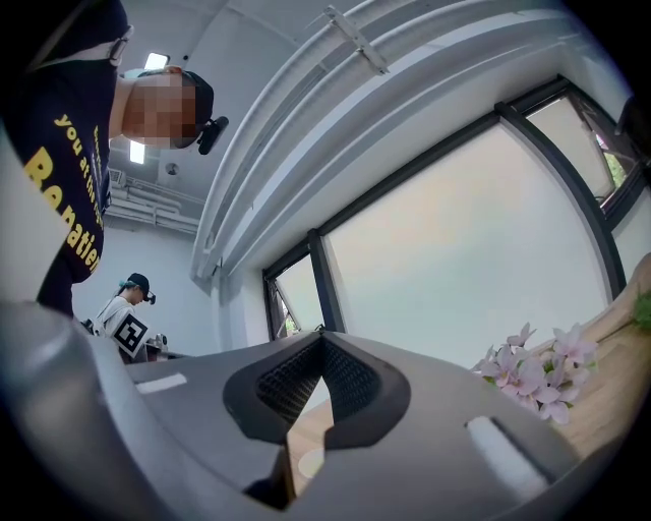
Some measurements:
Q1. the spot at (250, 282) vs the spot at (359, 205), which is further away
A1. the spot at (250, 282)

Q2. what depth is the spot at (323, 151) at
A2. 90 cm

Q3. How far away from the viewer does the spot at (275, 250) sit?
A3. 149 cm

Q4. Estimate the camera's range to the spot at (278, 186).
A4. 109 cm

Q5. Let me know the depth of the spot at (265, 238).
A5. 133 cm

Q6. Give me the depth of the spot at (225, 297).
A6. 198 cm

